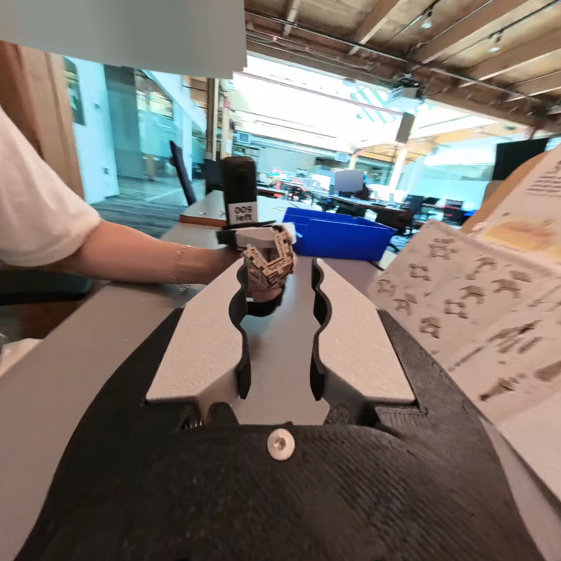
What depth does the camera see the point at (282, 255) at (cm)?

about 18.0 cm

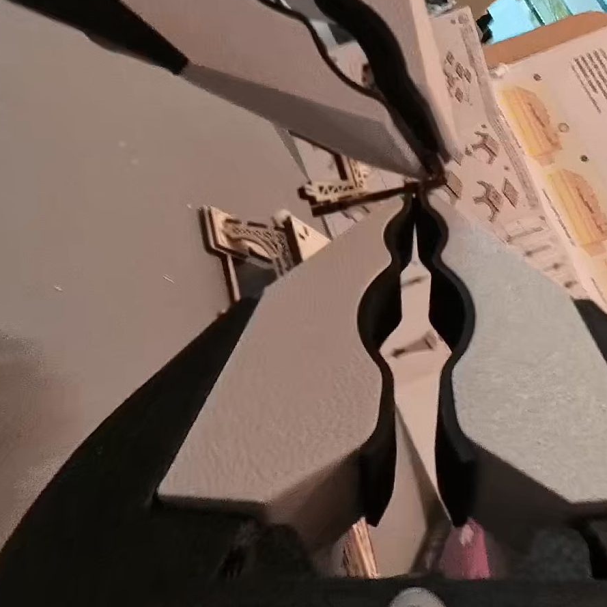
What depth does the camera see the point at (596, 106) at (cm)?

about 42.5 cm

